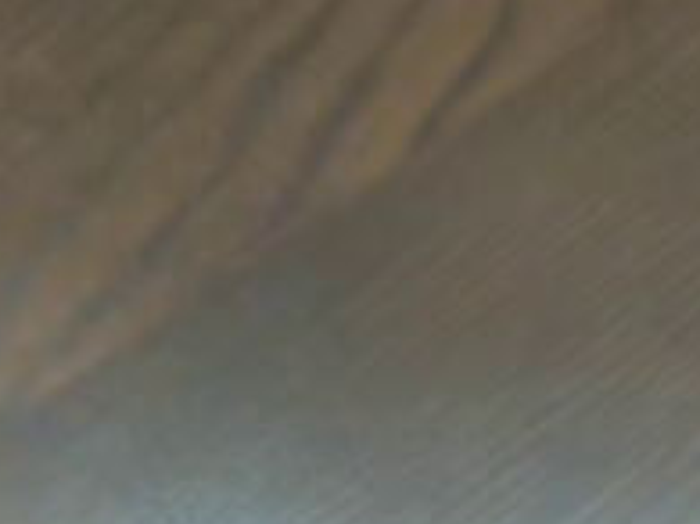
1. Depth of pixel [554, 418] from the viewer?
35.5 centimeters
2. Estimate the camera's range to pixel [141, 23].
34.4 centimeters
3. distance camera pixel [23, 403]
35.2 centimeters
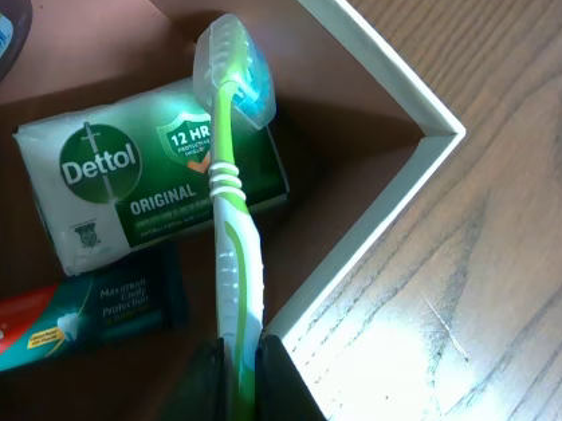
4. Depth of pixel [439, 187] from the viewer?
21.2 centimeters
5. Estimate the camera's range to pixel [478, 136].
21.7 centimeters
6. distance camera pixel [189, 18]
16.2 centimeters
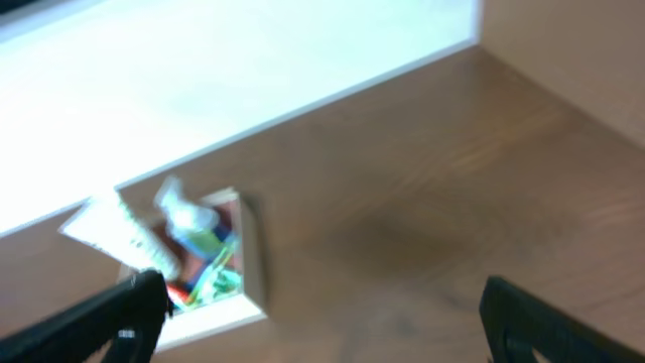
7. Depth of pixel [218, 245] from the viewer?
54.7 centimeters
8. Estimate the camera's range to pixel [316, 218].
59.3 centimeters
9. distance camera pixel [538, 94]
64.9 centimeters
